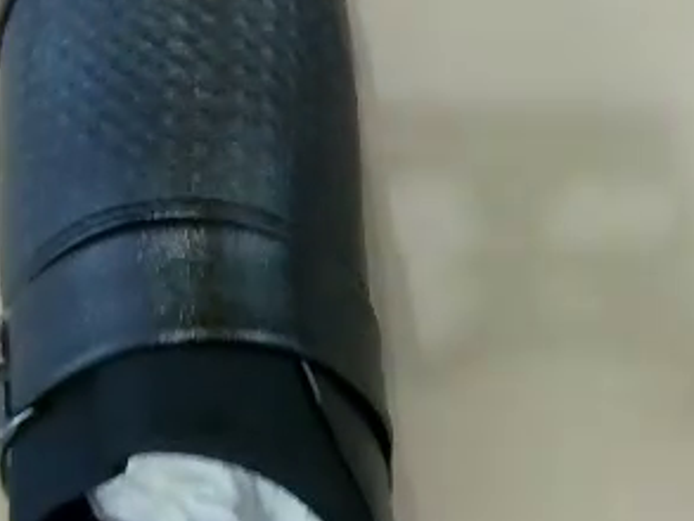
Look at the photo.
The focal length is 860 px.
> What's the distance between the point at (640, 129) and the point at (136, 207)?
(1) 228 millimeters (2) 130 millimeters
(2) 130 millimeters
> Estimate the true distance between the point at (396, 43) and the point at (197, 439).
(1) 124 millimeters (2) 72 millimeters (3) 212 millimeters
(1) 124 millimeters
> Give me the depth of the point at (396, 43).
(1) 210 millimeters (2) 135 millimeters
(1) 210 millimeters
> Which sits closer to the camera, the point at (138, 124) or the point at (640, 129), in this frame?
(1) the point at (640, 129) (2) the point at (138, 124)
(2) the point at (138, 124)
> For this image, determine the depth of the point at (197, 439).
(1) 191 millimeters (2) 473 millimeters (3) 301 millimeters (4) 122 millimeters
(4) 122 millimeters
> What is the distance between the camera and the point at (136, 207)?
(1) 79 millimeters (2) 141 millimeters (3) 452 millimeters (4) 253 millimeters
(2) 141 millimeters
> What's the z-distance of the point at (290, 235) from the camera?
(1) 203 millimeters (2) 103 millimeters (3) 145 millimeters
(3) 145 millimeters
